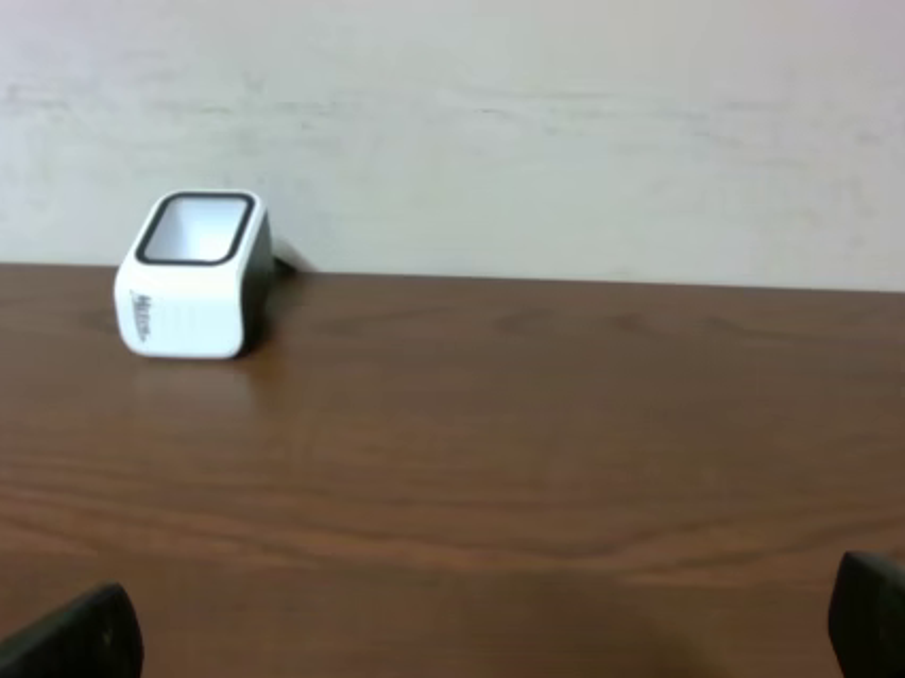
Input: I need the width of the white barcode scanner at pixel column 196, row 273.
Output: 4.2 in
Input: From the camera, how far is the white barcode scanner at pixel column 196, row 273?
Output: 18.2 in
